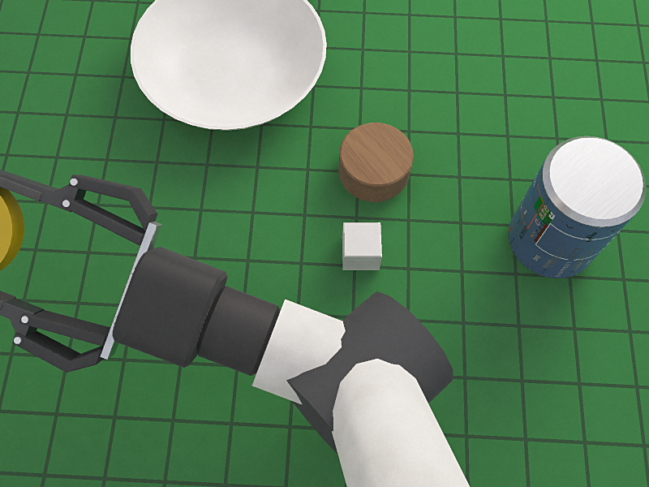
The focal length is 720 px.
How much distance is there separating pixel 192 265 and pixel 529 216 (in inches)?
10.23

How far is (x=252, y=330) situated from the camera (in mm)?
462

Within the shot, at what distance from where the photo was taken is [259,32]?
0.692 metres

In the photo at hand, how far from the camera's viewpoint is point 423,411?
0.413 metres

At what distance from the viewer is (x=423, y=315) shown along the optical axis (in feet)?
1.922

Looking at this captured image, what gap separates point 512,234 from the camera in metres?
0.598

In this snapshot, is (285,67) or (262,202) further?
(285,67)

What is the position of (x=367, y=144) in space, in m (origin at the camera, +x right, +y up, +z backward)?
(0.037, 0.084, -0.614)

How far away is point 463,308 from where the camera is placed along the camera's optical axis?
0.588 metres

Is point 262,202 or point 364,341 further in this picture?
point 262,202

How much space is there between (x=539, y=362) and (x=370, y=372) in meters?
0.194

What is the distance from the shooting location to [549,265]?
1.883 ft

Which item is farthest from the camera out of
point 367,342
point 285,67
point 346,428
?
point 285,67

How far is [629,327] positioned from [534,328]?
3.04 inches

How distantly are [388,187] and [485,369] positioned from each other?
0.551 feet

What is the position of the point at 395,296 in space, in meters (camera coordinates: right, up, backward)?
(0.059, -0.044, -0.592)

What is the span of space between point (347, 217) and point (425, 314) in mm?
108

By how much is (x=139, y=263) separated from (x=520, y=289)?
31.4cm

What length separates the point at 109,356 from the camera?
48.1 centimetres

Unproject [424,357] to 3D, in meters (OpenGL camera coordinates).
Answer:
(0.064, -0.073, -0.460)

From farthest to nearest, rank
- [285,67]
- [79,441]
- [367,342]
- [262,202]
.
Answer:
[285,67], [262,202], [79,441], [367,342]

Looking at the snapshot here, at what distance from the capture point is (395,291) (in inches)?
23.37
